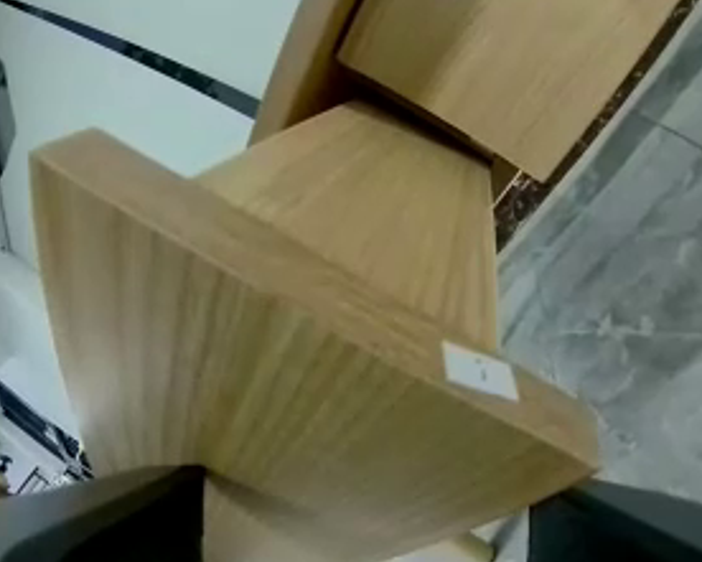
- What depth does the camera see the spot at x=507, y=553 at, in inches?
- The distance between the lens and the spot at x=507, y=553 is 17.0 inches.
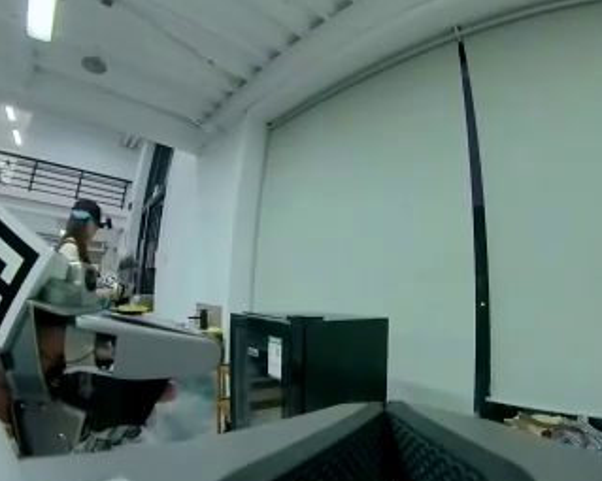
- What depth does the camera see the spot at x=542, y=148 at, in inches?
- The distance between the lens and the spot at x=542, y=148 is 34.6 inches.
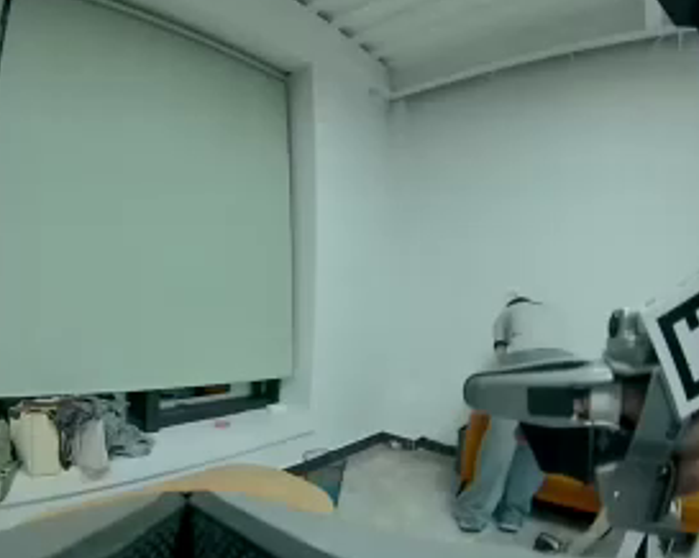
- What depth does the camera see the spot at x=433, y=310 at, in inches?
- The distance between the lens and the spot at x=433, y=310 is 113.2 inches.
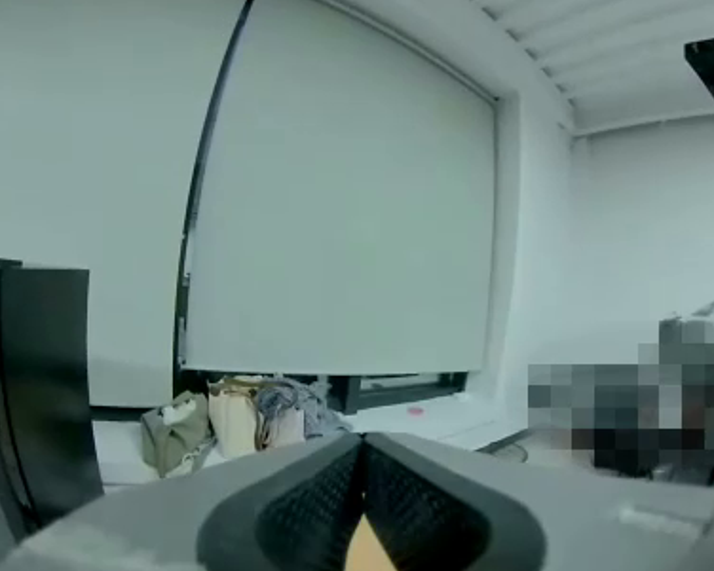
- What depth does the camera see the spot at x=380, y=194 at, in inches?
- The distance between the lens and the spot at x=380, y=194 is 54.6 inches.
